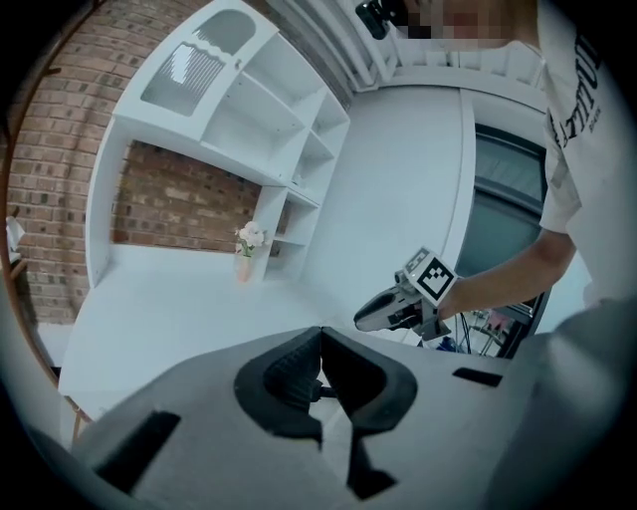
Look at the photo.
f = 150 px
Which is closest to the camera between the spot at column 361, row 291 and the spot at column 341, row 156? the spot at column 361, row 291
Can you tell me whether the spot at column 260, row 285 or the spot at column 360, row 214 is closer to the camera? the spot at column 260, row 285
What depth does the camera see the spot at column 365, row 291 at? 100.8 centimeters
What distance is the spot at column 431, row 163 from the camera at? 79.2 centimeters
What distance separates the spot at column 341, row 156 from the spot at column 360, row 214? 59.7 centimeters
